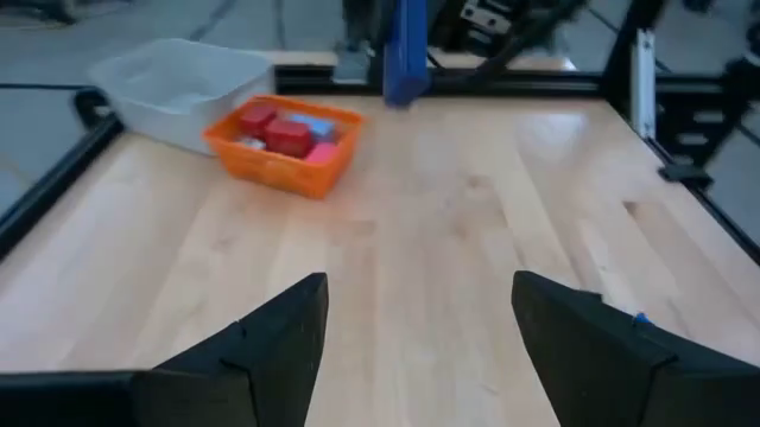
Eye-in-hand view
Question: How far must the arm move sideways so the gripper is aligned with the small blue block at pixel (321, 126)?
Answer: Close to 0.084m to the left.

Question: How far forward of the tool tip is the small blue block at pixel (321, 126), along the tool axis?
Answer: The small blue block at pixel (321, 126) is 0.360m ahead.

